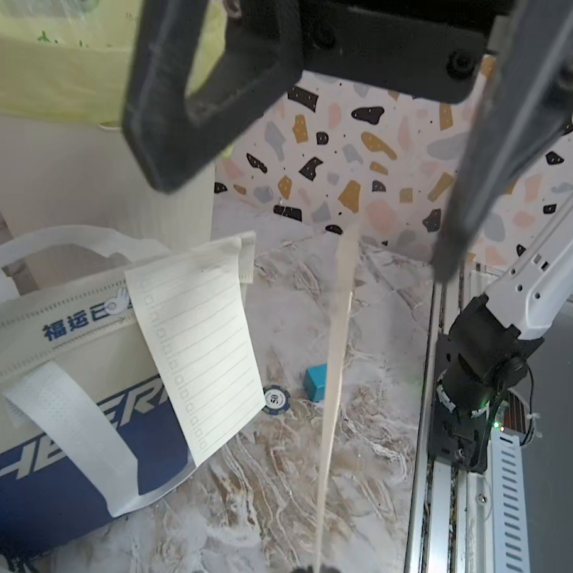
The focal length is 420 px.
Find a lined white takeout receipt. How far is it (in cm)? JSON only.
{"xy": [186, 296], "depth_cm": 25.0}
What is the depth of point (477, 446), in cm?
51.0
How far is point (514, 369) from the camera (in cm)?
47.3
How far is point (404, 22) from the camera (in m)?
0.114
